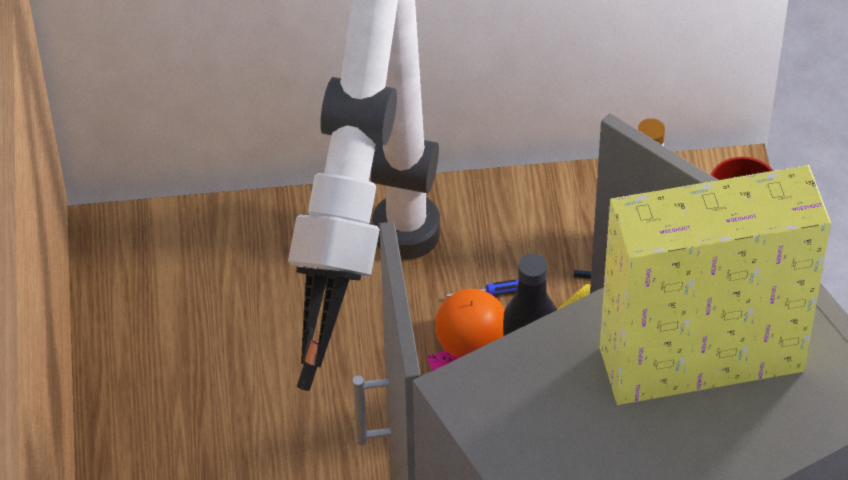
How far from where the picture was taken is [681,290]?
2184mm

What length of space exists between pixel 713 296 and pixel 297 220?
2.026 feet

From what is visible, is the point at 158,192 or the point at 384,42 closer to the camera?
the point at 384,42

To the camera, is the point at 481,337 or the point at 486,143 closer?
the point at 481,337

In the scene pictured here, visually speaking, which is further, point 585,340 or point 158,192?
point 158,192

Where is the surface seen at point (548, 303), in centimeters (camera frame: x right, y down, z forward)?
(13.3, 6.8, 281.2)

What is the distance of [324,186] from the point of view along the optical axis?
8.684 feet

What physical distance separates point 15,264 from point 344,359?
60.7cm

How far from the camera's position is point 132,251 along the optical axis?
3076 millimetres

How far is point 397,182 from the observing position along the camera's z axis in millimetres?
2963

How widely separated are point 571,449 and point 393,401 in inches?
12.30

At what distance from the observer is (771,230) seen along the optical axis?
2.148m

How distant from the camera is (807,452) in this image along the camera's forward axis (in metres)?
2.271

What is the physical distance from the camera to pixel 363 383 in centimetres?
257.6

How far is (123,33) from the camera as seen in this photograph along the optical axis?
292.6cm

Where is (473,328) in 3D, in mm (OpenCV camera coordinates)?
(55, 98, 2918)

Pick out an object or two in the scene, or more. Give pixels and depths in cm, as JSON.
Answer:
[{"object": "box", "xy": [712, 283], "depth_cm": 218.5}]

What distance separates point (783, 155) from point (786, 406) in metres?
1.935
